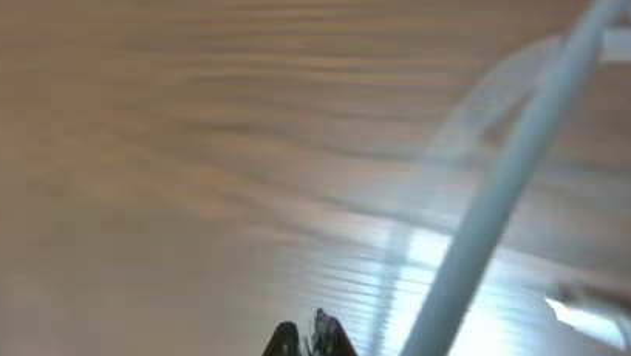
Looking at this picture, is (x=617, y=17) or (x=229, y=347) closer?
(x=617, y=17)

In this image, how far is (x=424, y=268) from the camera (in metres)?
0.221

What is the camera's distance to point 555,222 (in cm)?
19.1

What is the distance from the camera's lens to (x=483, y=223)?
0.670ft

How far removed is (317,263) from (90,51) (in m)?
0.184

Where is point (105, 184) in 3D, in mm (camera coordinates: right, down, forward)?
(-134, 4, 315)

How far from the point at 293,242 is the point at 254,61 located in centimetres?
9.1

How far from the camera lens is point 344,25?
0.701 ft

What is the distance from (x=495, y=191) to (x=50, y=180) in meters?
0.296

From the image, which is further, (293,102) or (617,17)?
(293,102)

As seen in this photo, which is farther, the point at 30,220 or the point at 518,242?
the point at 30,220

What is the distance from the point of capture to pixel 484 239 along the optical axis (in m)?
0.205

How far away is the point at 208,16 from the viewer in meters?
0.246

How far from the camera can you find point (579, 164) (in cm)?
18.3

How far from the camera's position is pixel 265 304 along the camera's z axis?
0.893 ft

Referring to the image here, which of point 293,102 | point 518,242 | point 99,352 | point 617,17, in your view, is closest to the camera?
point 617,17

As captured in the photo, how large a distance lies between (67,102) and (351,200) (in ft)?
0.668

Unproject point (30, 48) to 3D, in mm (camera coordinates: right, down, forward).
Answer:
(-187, -85, 321)

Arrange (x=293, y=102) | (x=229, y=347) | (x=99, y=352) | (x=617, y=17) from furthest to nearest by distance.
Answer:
(x=99, y=352) > (x=229, y=347) > (x=293, y=102) > (x=617, y=17)

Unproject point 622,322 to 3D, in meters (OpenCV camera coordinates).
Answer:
(0.113, 0.053, 0.188)

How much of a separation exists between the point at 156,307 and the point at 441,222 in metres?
0.200

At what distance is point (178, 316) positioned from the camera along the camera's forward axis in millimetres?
311

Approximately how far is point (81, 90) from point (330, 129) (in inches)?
6.84
